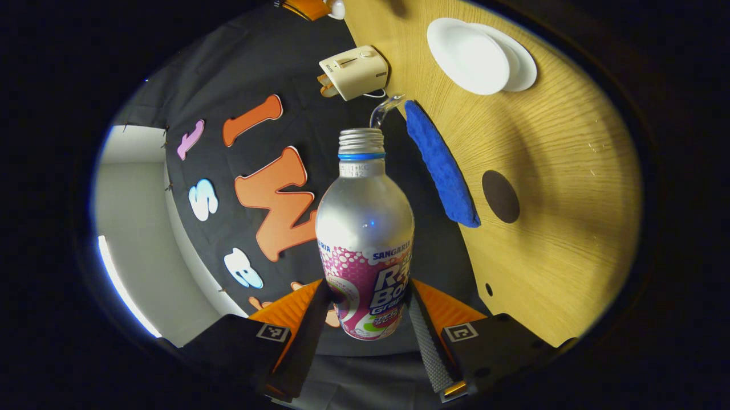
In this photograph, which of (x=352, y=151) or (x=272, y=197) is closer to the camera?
(x=352, y=151)

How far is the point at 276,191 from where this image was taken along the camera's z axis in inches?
22.51

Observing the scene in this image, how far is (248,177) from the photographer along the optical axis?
1.936 feet

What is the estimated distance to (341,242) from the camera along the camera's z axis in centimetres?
8.8

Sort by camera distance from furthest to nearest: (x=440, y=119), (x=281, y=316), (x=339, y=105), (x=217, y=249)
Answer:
(x=217, y=249) → (x=339, y=105) → (x=440, y=119) → (x=281, y=316)

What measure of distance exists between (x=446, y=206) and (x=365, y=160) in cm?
37.3

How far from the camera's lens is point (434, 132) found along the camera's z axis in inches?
11.55

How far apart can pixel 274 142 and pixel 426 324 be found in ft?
2.328

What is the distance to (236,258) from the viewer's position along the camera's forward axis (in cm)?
64.1

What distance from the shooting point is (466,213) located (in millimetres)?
305

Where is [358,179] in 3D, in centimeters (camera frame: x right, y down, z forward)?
(-0.3, -1.7, 9.3)

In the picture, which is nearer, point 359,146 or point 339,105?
point 359,146

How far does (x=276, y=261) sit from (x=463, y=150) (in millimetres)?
690

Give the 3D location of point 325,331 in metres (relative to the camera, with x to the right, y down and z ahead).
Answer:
(-0.184, 0.663, 0.659)

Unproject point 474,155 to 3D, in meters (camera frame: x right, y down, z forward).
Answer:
(0.149, -0.082, 0.206)

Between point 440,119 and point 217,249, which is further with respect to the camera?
point 217,249

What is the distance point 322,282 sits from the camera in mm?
128

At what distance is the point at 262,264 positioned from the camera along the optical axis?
2.034 feet

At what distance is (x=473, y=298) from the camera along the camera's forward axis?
0.535 metres

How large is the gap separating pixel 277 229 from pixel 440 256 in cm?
56.3

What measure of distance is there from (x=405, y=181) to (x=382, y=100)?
1.051 feet

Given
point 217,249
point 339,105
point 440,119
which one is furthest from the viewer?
point 217,249

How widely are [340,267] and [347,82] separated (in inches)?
18.17
